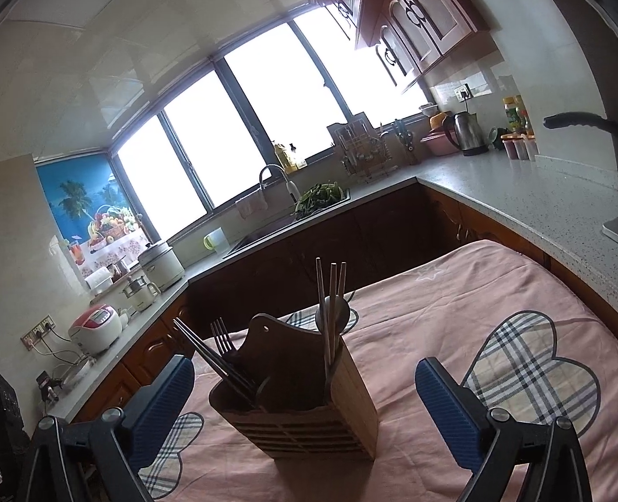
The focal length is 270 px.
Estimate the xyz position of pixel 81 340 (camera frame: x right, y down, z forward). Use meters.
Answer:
(-1.153, 0.415, 0.942)

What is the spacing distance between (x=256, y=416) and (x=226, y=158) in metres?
2.093

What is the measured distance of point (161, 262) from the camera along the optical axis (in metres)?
1.587

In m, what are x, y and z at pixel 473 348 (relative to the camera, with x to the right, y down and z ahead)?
(0.220, 0.123, 0.293)

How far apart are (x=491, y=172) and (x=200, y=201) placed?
6.749 ft

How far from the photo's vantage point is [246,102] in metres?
1.823

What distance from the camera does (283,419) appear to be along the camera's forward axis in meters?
0.215

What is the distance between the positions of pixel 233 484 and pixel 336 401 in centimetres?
22.4

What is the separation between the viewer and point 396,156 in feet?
4.966

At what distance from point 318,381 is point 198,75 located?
2352 millimetres

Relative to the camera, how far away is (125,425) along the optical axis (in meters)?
0.055

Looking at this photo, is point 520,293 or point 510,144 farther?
point 510,144

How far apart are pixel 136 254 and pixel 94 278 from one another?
630mm

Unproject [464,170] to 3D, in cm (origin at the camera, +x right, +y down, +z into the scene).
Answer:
(60.8, -33.2, 90.5)

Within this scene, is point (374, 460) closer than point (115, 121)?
Yes

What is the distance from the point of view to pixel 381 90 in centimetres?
168.2

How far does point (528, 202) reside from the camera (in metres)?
0.447

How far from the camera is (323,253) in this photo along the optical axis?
1.372 m

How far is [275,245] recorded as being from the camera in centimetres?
138.7

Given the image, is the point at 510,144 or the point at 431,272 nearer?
the point at 431,272

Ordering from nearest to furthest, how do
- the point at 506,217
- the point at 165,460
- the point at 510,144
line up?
the point at 165,460
the point at 506,217
the point at 510,144

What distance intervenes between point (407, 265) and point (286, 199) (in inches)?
36.30

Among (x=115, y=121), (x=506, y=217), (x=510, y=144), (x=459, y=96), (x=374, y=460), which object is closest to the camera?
(x=374, y=460)
